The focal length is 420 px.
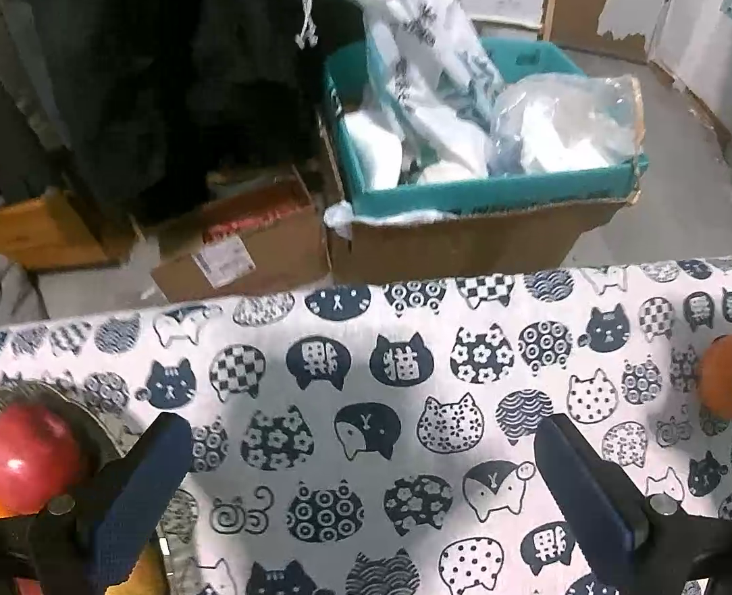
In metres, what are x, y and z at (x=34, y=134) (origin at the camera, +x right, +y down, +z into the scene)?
(-0.399, -0.196, 0.351)

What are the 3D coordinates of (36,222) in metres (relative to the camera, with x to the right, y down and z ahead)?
(-0.601, -0.136, 0.572)

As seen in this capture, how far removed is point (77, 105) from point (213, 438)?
0.340m

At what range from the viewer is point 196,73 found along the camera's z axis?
40.7cm

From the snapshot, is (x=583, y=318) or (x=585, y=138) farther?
(x=585, y=138)

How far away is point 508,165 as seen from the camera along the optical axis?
1.332 ft

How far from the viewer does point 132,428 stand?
231mm

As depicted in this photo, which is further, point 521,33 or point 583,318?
point 521,33

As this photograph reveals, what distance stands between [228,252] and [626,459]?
54.6 cm

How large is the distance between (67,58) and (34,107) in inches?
4.80

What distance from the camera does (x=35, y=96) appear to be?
0.304 meters

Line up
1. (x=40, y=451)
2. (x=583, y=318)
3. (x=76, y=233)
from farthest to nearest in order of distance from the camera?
(x=76, y=233)
(x=583, y=318)
(x=40, y=451)

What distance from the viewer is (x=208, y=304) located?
0.880 feet

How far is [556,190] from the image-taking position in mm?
383

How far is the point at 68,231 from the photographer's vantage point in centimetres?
60.7

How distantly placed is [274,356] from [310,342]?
23 mm

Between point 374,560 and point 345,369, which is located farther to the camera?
point 345,369

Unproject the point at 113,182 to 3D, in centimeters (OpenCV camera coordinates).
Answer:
(-27.9, -12.7, 38.4)

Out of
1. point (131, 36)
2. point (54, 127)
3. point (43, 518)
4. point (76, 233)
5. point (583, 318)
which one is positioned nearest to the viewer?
point (43, 518)

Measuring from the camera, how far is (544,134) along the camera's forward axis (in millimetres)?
395

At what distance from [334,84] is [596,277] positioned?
0.370 metres

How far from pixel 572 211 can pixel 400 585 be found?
40.7 centimetres

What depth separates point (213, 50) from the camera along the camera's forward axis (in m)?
0.386
